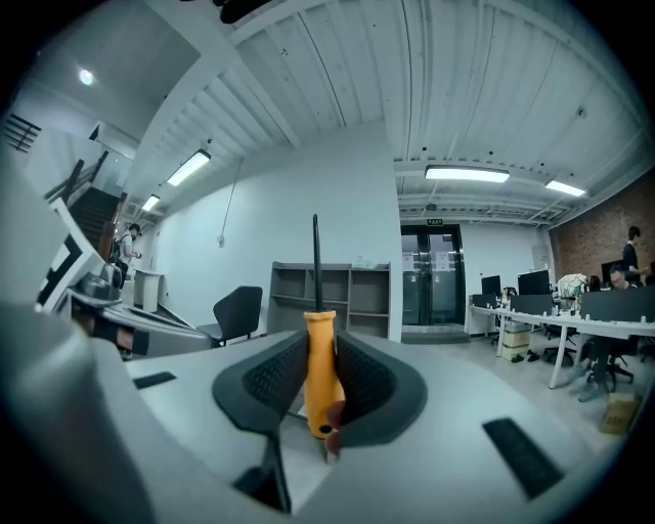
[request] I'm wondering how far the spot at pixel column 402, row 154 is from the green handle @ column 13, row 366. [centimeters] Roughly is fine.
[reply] not in this picture
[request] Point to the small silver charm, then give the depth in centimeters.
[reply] no small silver charm in view
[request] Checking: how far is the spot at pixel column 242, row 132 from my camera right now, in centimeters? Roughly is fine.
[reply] 150 cm
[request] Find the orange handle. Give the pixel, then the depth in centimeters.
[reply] column 322, row 377, 9 cm
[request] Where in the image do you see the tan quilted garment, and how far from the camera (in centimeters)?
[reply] not visible
